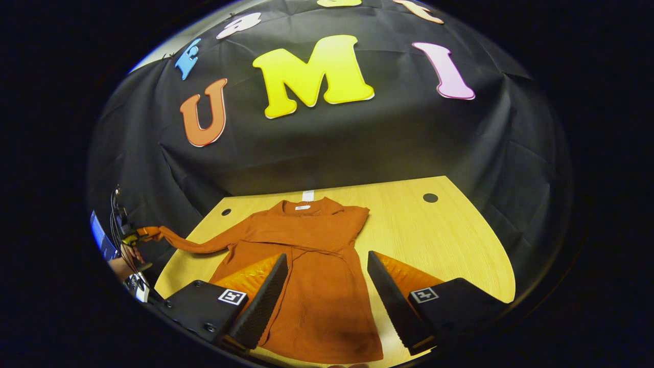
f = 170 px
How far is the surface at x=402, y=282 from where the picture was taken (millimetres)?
~87 millimetres
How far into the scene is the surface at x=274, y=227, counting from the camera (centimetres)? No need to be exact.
~48 centimetres
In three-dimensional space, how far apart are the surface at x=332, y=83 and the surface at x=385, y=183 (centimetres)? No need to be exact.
~48 centimetres
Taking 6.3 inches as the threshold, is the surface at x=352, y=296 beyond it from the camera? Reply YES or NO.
YES
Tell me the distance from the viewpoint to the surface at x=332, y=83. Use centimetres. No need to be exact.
~41 centimetres
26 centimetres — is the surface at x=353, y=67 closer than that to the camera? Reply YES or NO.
NO
